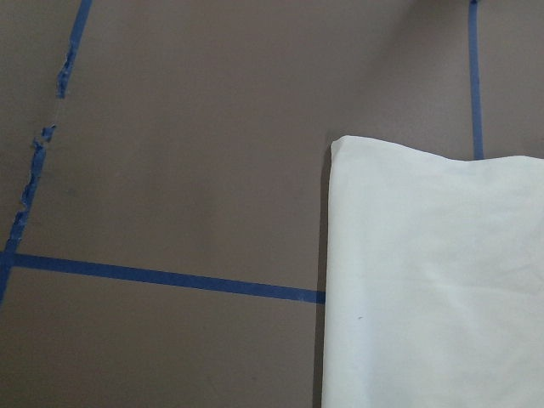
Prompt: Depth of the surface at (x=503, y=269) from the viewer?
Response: about 13.9 inches

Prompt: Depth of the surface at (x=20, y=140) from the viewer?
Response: about 13.0 inches

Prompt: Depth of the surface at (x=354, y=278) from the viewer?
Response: about 12.9 inches

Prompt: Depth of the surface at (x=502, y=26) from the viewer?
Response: about 17.2 inches

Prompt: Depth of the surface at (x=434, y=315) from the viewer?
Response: about 13.0 inches

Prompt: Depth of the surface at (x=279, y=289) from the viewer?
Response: about 12.7 inches

